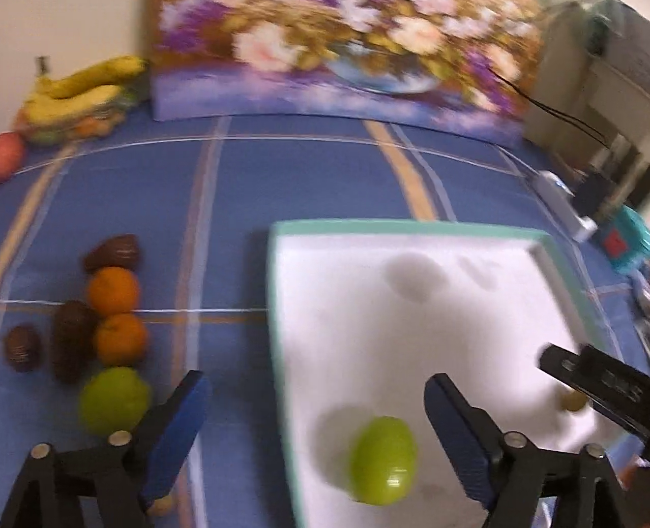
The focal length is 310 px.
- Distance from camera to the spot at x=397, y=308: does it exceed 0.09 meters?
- yes
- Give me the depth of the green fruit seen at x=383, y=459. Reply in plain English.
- 0.130 meters from the camera.
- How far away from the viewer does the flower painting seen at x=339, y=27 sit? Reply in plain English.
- 0.322 meters or so.
